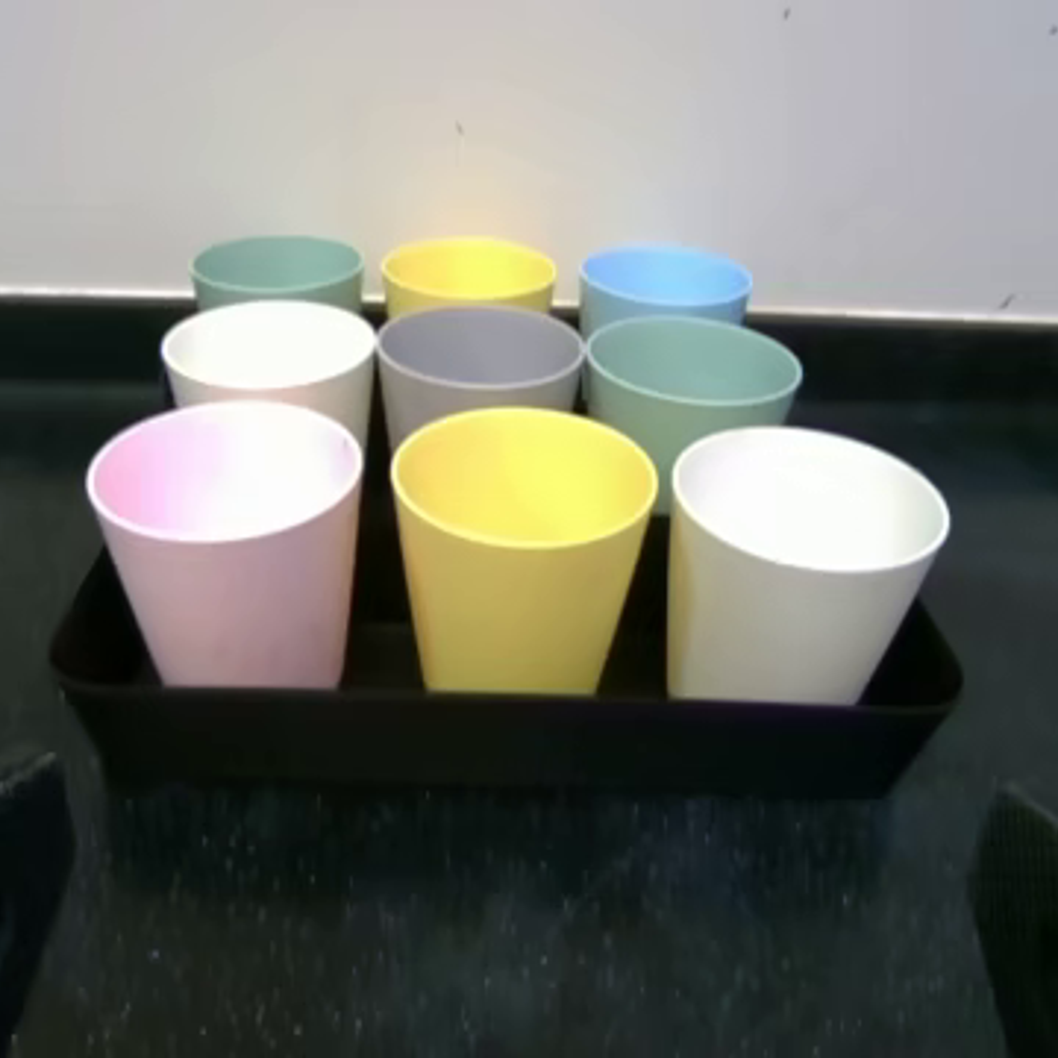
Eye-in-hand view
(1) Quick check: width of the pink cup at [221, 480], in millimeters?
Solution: 65 mm
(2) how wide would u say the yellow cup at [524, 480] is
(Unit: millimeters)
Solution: 63 mm
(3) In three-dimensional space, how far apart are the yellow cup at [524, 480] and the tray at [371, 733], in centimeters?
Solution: 9.1 cm
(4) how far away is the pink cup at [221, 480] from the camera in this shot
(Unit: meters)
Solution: 0.294 m
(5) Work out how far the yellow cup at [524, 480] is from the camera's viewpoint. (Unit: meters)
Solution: 0.301 m
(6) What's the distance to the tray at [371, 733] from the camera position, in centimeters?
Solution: 27.0 cm
